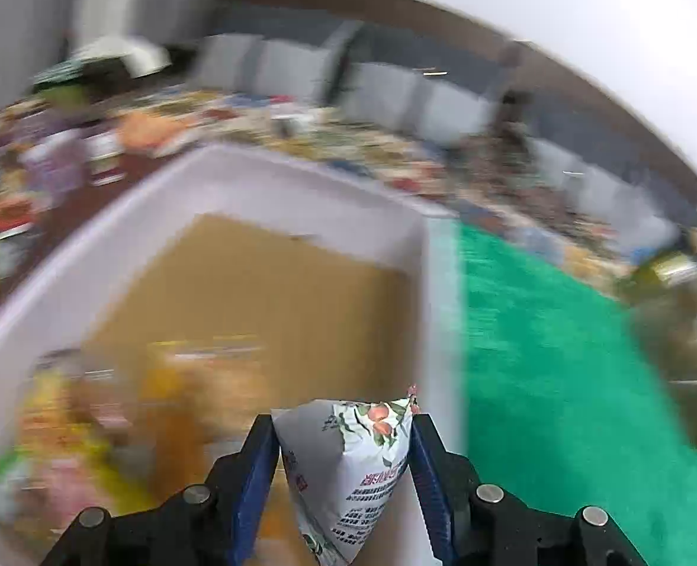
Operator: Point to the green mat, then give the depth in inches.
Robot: <544, 369>, 16.6 inches
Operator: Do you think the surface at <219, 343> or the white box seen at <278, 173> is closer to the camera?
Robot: surface at <219, 343>
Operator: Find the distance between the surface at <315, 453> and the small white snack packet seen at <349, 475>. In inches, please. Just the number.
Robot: 0.4
